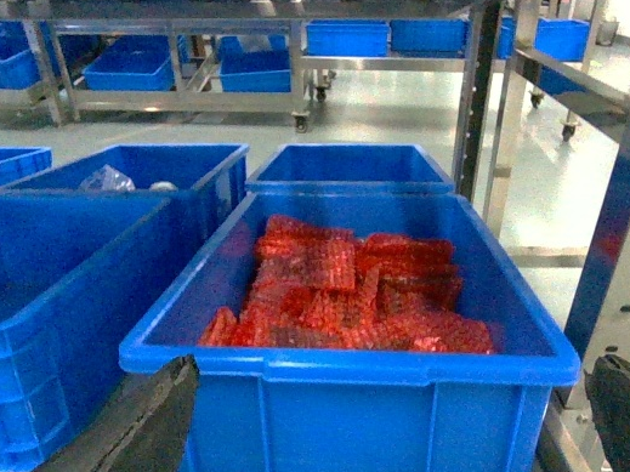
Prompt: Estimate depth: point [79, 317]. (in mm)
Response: approximately 509 millimeters

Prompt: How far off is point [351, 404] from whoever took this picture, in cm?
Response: approximately 36.9 centimeters

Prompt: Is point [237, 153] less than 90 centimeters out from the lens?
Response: no

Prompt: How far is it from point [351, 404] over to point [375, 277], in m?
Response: approximately 0.293 meters

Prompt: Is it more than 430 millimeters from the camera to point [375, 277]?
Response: yes

